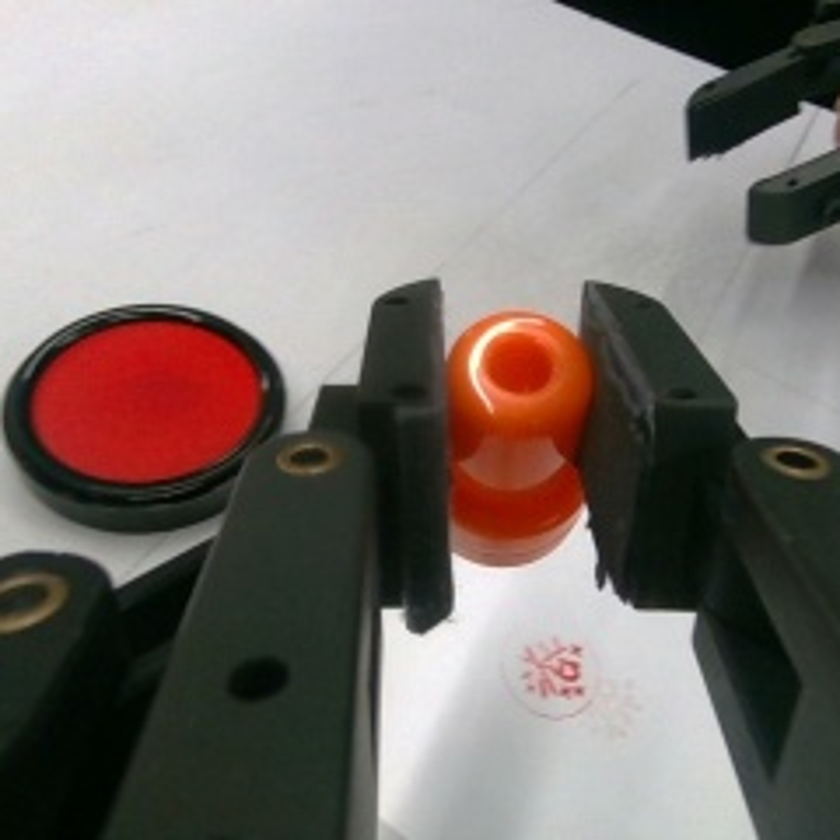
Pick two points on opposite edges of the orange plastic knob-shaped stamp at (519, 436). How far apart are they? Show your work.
Physical span: about 3.5 cm
Edges: (519, 313), (519, 561)
Apparent span = 561 - 313 = 248 px
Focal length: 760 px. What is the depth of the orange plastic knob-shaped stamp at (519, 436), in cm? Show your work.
Depth = focal length * physical span / apparent span = 760 * 3.5 / 248 = 10.7 cm
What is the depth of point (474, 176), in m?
0.315
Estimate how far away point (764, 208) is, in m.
0.222
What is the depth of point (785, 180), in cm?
21.9
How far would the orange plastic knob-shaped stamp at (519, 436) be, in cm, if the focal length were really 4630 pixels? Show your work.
Depth = focal length * physical span / apparent span = 4630 * 3.5 / 248 = 65.3 cm
